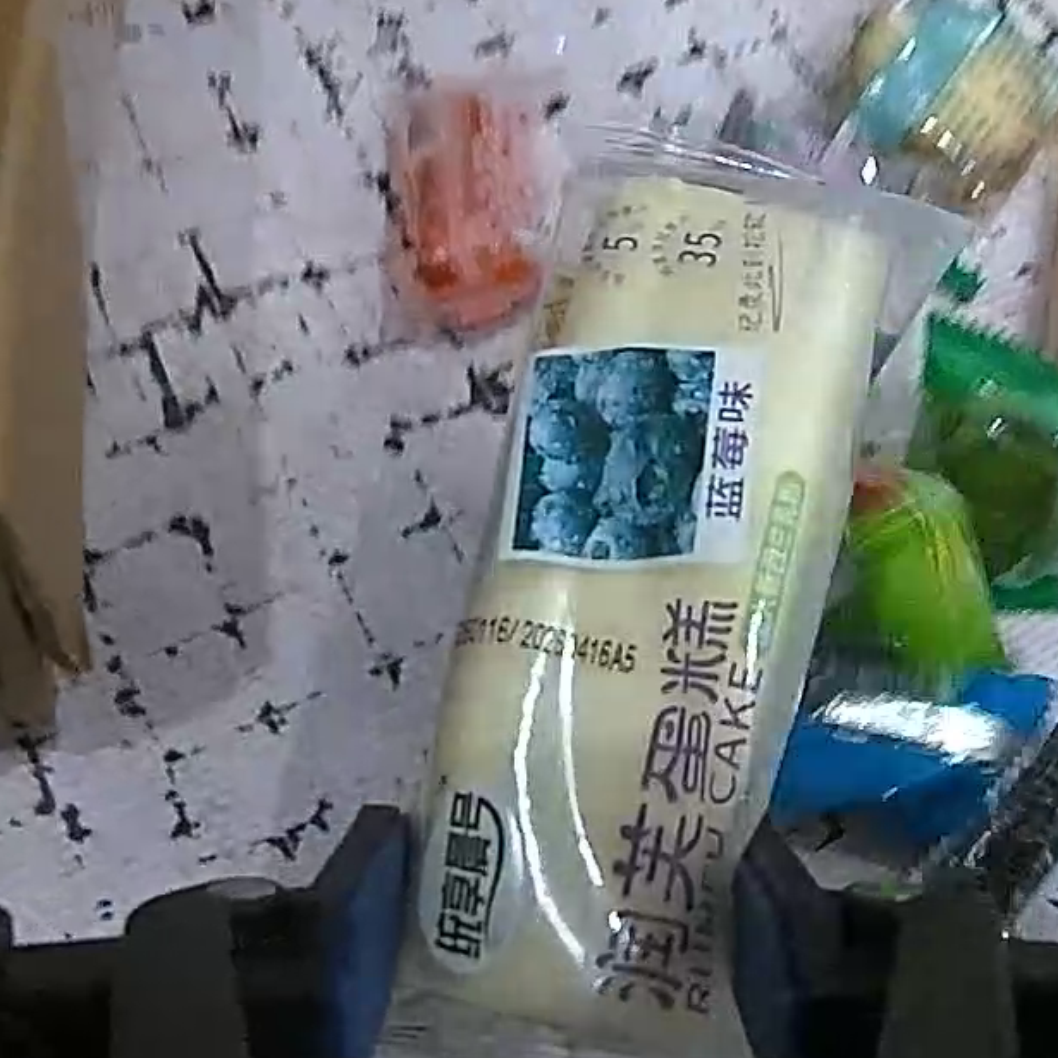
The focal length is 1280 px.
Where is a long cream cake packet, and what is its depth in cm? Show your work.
Location: (649, 587)
Edges: (485, 553), (815, 638)
Span in pixels = sqrt((815 - 485)^2 + (638 - 553)^2) = 341 px
Real span ≈ 3.9 cm
Distance from the camera = focal length * real span / span in pixels = 1280 * 3.9 / 341 = 14.6 cm
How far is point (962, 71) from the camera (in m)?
0.270
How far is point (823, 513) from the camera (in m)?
0.147
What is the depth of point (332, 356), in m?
0.248
